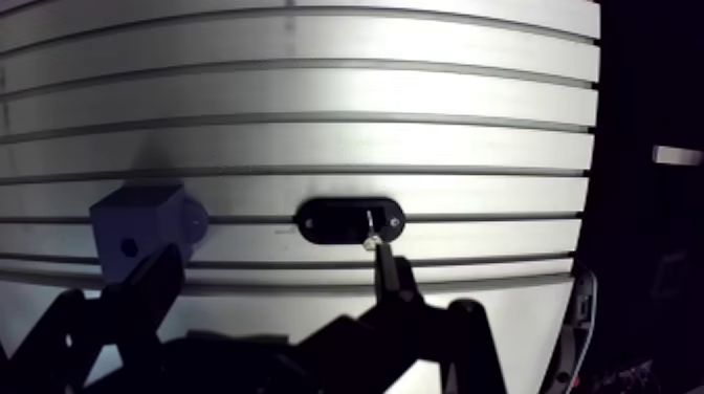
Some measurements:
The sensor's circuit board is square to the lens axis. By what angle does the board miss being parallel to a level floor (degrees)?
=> around 17°
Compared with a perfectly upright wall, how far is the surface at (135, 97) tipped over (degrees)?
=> around 90°
